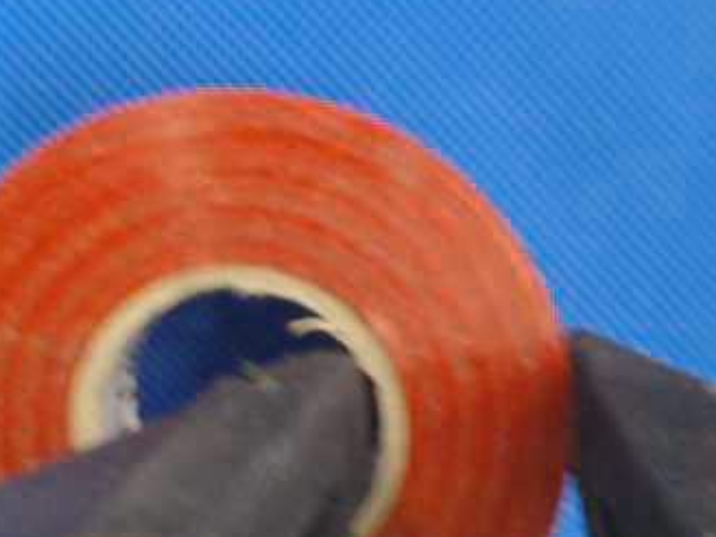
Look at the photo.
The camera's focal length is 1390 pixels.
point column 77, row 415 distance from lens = 150 mm
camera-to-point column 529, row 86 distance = 181 mm
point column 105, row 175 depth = 149 mm
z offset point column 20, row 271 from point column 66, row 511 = 50 mm
